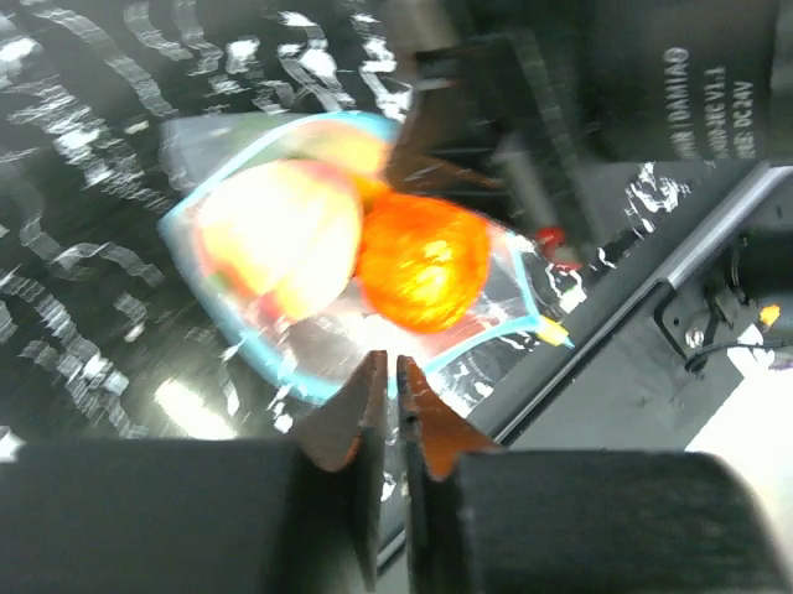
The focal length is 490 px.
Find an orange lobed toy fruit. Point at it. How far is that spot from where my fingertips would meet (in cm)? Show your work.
Where the fingertips would meet: at (392, 364), depth ≈ 14.9 cm
Orange lobed toy fruit: at (425, 248), depth ≈ 22.1 cm
Forward = object depth − fingertip depth = 22.1 − 14.9 = 7.2 cm
Right of the fingertips ≈ 1.4 cm
Down from the fingertips ≈ -4.4 cm
Total distance = √(forward² + right² + down²) = √(7.2² + 1.4² + (-4.4)²) = 8.6 cm
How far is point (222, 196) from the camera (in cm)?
20.1
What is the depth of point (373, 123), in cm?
18.0
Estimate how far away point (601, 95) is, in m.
0.097
